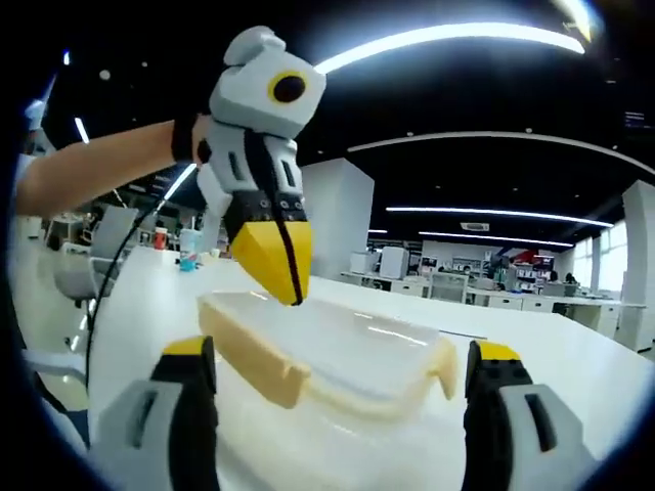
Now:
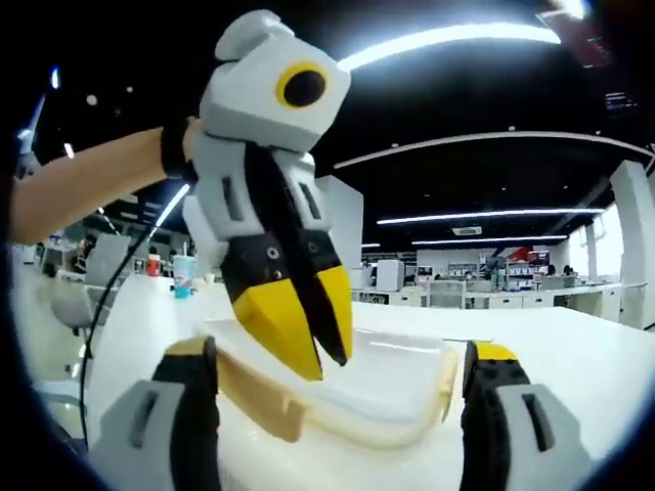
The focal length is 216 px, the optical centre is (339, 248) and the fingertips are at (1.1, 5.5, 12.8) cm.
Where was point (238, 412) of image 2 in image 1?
[238, 378]
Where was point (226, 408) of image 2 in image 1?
[226, 375]
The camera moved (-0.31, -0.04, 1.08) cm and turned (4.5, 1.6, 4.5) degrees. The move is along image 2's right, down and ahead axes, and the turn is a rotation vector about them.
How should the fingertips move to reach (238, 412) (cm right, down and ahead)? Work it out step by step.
Match in image 1: (238, 378)
Lens distortion: too large to triangulate
Depth ≈ 13.3 cm
Right of the camera ≈ -8.9 cm
Down from the camera ≈ 14.5 cm
From the fingertips = (right, down, depth) - fingertips = (-8.9, 14.5, 13.3) - (1.1, 5.5, 12.8) = (-10.0, 9.0, 0.5) cm
Is that point where the fingertips would close? no
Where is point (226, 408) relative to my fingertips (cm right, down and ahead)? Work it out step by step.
Match in image 1: (226, 375)
Lens distortion: too large to triangulate
Depth ≈ 13.4 cm
Right of the camera ≈ -10.2 cm
Down from the camera ≈ 14.5 cm
From the fingertips = (right, down, depth) - fingertips = (-10.2, 14.5, 13.4) - (1.1, 5.5, 12.8) = (-11.3, 9.0, 0.6) cm
Is that point where the fingertips would close? no
